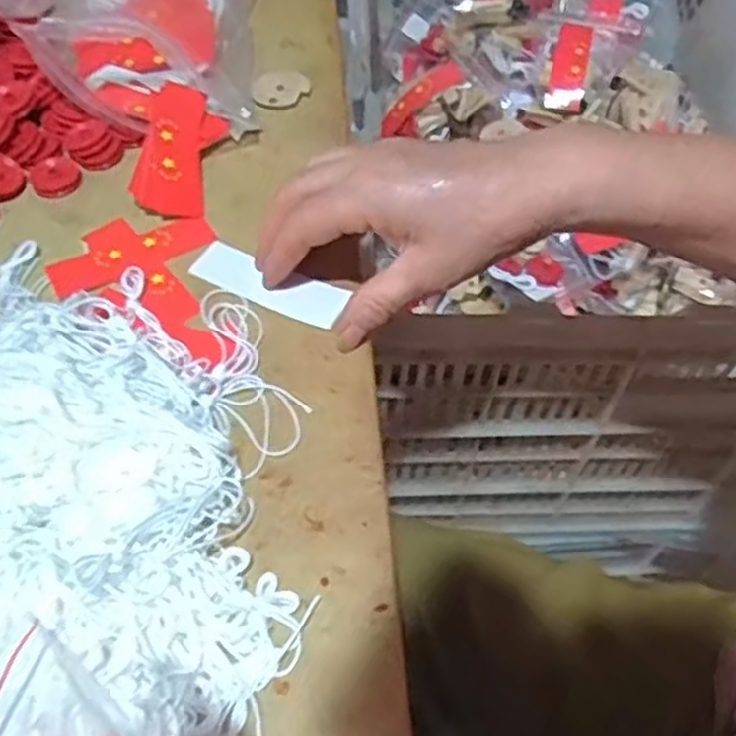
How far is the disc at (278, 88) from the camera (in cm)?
49.8
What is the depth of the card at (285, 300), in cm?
40.6
